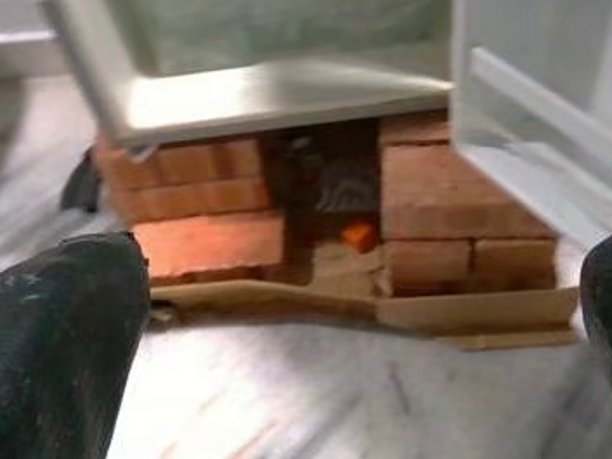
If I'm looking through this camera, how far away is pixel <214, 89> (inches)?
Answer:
Roughly 33.0 inches.
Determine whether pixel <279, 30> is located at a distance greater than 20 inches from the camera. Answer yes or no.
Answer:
Yes.
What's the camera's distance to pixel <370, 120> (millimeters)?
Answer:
Roughly 1084 millimeters.
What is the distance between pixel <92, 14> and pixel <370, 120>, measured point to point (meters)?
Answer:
Roughly 0.479 meters.
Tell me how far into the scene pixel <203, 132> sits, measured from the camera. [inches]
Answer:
Roughly 32.4 inches.
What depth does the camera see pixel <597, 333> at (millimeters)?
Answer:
Roughly 96 millimeters.
